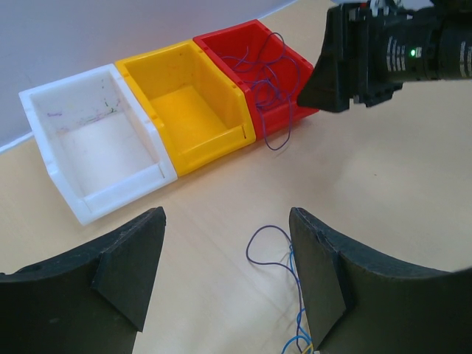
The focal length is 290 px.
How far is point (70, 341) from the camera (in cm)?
6.8
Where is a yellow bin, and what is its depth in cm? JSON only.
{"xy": [195, 106], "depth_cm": 46.0}
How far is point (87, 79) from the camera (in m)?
0.379
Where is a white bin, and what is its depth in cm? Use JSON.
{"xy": [105, 156], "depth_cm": 39.9}
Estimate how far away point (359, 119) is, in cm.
47.1
